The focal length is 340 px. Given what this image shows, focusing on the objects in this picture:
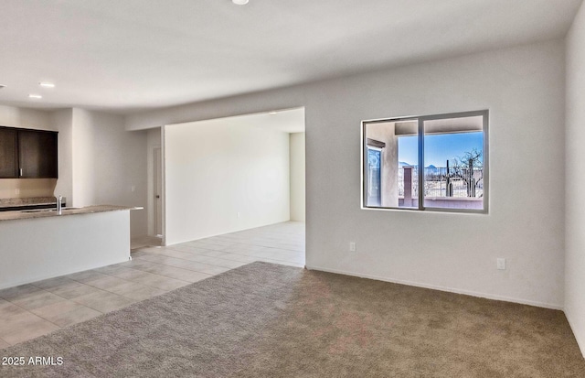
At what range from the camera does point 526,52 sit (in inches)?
138

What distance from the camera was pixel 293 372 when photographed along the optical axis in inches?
91.4

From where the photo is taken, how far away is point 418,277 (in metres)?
4.14

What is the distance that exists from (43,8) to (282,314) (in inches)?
131

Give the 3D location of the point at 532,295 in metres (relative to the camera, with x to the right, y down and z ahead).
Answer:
(2.48, 1.10, 3.50)

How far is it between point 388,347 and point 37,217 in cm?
460

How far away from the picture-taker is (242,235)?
7.93 meters

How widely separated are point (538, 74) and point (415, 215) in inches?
75.7

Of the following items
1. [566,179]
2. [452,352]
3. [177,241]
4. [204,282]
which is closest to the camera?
[452,352]

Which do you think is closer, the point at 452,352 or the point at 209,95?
the point at 452,352

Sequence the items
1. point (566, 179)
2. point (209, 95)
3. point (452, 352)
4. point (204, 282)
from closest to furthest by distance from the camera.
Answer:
point (452, 352) < point (566, 179) < point (204, 282) < point (209, 95)

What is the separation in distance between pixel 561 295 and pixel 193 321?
362 centimetres

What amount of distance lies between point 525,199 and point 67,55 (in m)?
5.15

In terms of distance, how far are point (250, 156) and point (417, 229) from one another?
5.80m

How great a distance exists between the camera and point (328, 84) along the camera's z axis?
15.4ft

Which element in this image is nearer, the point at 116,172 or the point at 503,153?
the point at 503,153

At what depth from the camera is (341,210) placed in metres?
4.67

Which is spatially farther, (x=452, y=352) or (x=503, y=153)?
(x=503, y=153)

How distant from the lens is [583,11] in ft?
8.41

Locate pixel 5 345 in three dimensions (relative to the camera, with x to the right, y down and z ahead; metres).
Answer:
(-2.33, 1.27, 2.75)

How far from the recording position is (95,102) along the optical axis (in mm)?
6121

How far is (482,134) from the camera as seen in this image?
387 centimetres

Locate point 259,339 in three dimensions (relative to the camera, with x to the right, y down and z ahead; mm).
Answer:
(-277, 1244, 2812)
